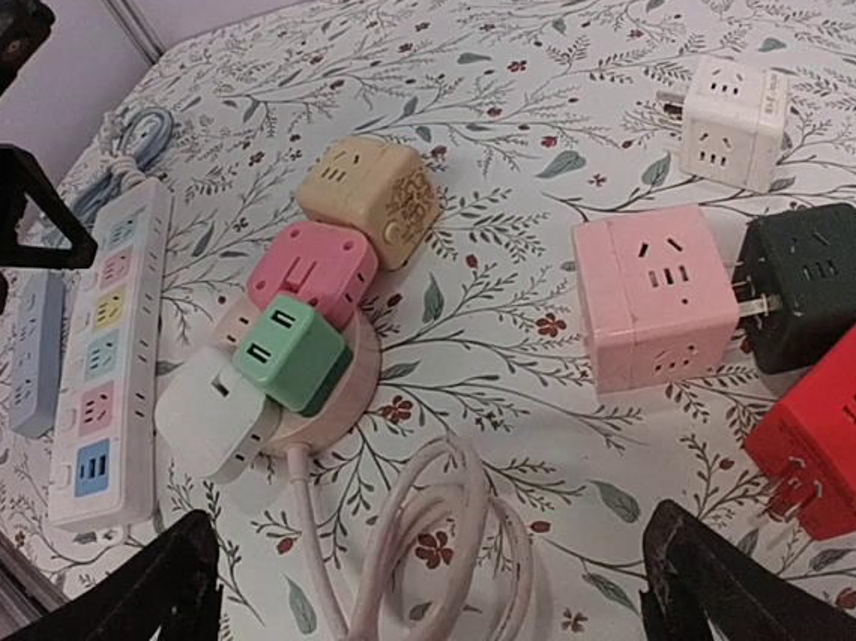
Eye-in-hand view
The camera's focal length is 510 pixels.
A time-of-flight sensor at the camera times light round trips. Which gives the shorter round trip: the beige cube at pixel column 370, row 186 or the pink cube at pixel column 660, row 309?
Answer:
The pink cube
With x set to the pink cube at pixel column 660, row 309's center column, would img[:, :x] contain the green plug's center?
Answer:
Yes
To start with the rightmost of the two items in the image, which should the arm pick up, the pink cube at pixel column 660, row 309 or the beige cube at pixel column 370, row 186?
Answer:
The pink cube
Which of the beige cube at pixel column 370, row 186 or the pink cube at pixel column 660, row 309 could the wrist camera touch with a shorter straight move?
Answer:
The pink cube
